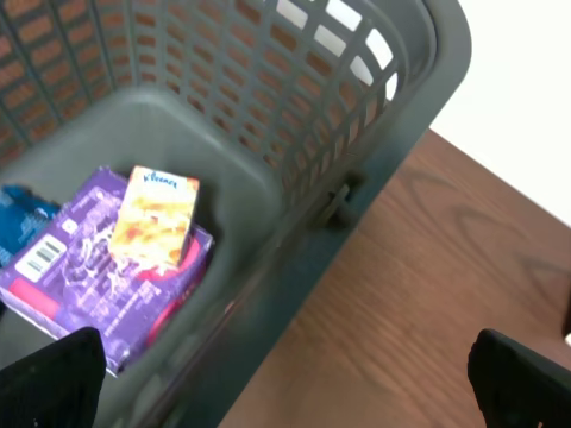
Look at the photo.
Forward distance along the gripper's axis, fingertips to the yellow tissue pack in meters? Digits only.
0.196
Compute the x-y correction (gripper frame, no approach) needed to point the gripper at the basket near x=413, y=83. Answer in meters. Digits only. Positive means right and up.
0.068, 0.045
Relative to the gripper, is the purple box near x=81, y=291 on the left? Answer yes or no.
yes
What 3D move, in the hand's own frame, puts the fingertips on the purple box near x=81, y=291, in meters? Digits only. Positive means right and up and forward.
-0.152, -0.107, 0.162
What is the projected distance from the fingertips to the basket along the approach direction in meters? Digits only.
0.140
